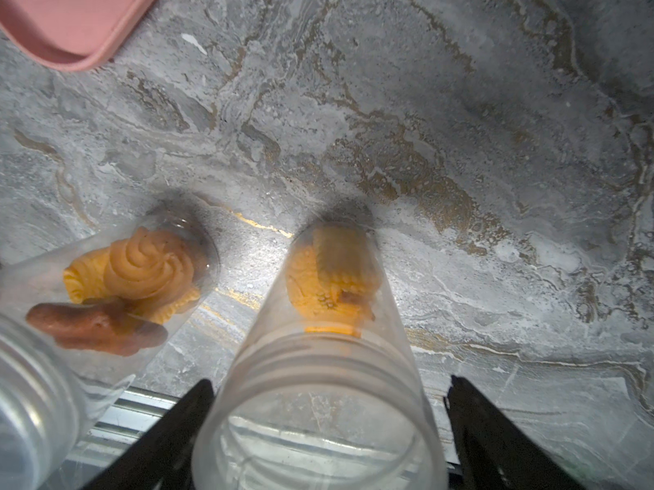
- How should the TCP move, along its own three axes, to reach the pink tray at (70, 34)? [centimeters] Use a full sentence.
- In the end effector's own frame, reaching the pink tray at (70, 34) takes a move of 14.7 centimetres to the left, 11.5 centimetres up and 11.7 centimetres forward.
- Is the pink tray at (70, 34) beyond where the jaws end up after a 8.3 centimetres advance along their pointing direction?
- Yes.
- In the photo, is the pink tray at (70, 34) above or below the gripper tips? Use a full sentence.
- In the photo, the pink tray at (70, 34) is above the gripper tips.
